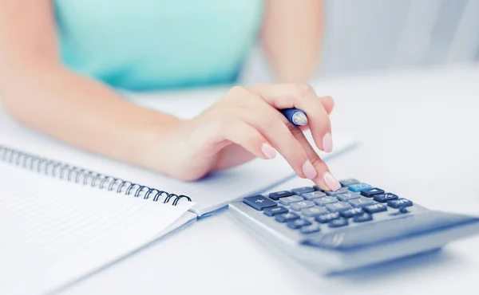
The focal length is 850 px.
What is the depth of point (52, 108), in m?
0.728
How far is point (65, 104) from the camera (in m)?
0.722
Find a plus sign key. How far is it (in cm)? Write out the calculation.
Location: (259, 202)
Edges: (243, 200), (275, 204)
Span in pixels = √((275 - 243)² + (204 - 200)²) = 32 px
True span ≈ 2.1 cm
Depth = focal length × true span / span in pixels = 850 × 2.1 / 32 = 55.8 cm
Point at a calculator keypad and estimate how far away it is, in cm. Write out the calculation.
Location: (329, 206)
Edges: (244, 202), (412, 204)
Span in pixels = √((412 - 244)² + (204 - 202)²) = 168 px
True span ≈ 10.2 cm
Depth = focal length × true span / span in pixels = 850 × 10.2 / 168 = 51.6 cm
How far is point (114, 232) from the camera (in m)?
0.511
